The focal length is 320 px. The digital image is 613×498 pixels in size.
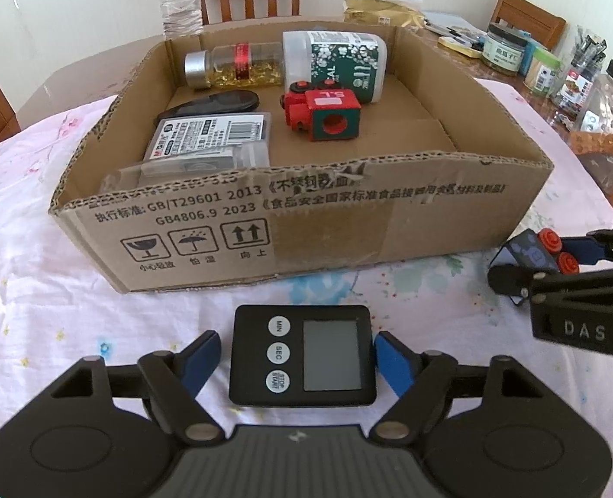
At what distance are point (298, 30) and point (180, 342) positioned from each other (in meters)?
0.295

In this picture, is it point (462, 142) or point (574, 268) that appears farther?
point (462, 142)

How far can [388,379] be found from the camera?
12.4 centimetres

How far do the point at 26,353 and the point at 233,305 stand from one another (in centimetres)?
14.5

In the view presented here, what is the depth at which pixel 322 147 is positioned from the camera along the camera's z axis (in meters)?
0.221

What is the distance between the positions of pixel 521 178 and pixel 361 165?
0.288 ft

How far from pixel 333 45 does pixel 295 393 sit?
0.239m

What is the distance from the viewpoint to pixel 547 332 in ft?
0.348

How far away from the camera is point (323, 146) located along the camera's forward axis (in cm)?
22.1

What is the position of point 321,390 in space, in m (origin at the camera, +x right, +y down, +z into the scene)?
(0.007, 0.064, 0.136)

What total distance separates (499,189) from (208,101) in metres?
0.226

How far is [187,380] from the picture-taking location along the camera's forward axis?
0.101 metres

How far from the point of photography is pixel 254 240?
145mm

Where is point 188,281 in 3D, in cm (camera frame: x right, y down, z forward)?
(-6.3, 1.7, 16.4)

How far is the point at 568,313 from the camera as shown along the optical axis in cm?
9.3

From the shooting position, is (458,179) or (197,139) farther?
(197,139)

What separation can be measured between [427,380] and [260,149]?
11.9 centimetres

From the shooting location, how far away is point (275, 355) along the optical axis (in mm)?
144

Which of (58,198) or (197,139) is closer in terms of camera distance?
(58,198)

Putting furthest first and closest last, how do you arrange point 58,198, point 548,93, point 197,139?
point 548,93 > point 197,139 > point 58,198

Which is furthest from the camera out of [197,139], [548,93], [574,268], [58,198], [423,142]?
[548,93]

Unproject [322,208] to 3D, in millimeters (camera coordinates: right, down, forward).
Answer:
(7, -17, 134)

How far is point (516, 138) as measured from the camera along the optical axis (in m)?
0.157
